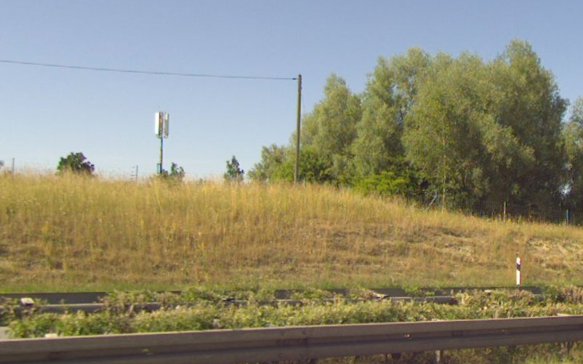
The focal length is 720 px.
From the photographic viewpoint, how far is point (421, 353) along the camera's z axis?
7.83 metres

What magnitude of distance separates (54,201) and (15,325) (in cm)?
2209

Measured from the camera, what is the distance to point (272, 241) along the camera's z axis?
2860cm

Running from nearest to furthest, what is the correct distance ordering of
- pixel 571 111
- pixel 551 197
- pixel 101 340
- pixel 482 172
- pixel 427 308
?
pixel 101 340 → pixel 427 308 → pixel 482 172 → pixel 551 197 → pixel 571 111

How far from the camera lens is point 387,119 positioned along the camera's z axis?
53552mm

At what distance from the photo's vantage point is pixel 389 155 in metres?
52.6

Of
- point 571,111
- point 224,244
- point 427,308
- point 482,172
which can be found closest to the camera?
point 427,308

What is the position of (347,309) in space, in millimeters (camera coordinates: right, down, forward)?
(584, 1261, 7310)

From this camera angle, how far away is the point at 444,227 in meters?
34.5

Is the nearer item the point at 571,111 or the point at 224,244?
the point at 224,244

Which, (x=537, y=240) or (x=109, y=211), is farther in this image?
(x=537, y=240)

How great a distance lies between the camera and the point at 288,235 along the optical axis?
29328 mm

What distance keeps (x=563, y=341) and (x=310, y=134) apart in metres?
55.2

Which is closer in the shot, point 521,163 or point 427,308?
point 427,308

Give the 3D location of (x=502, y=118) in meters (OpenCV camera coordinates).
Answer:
(15.52, -4.48, 52.10)

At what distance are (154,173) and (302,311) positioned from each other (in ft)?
91.3

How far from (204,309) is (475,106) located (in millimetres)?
46919

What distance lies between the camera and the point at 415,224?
1337 inches

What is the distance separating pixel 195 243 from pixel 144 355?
829 inches

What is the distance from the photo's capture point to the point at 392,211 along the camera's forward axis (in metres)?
34.3

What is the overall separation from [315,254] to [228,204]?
414 cm

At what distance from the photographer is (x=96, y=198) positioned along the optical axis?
2852 centimetres

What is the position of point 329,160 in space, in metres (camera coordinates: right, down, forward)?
(3.20, -1.68, 59.38)
